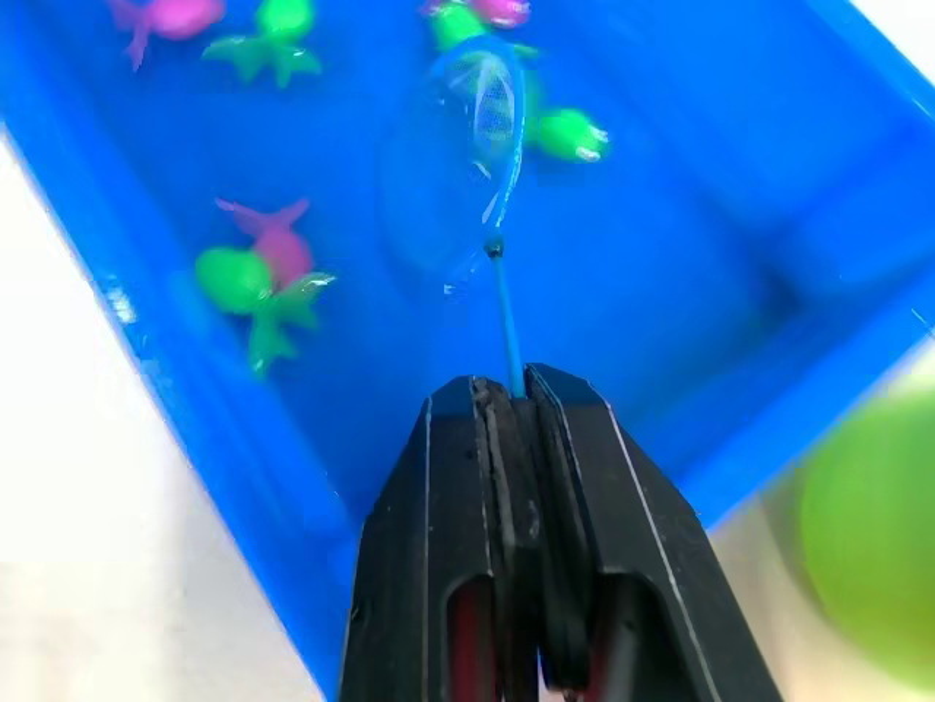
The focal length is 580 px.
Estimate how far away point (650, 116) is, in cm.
20.6
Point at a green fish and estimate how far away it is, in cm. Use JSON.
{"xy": [287, 29], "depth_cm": 18.2}
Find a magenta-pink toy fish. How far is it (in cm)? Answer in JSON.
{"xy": [284, 249], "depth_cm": 16.3}
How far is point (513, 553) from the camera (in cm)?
6.1
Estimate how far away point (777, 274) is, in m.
0.197
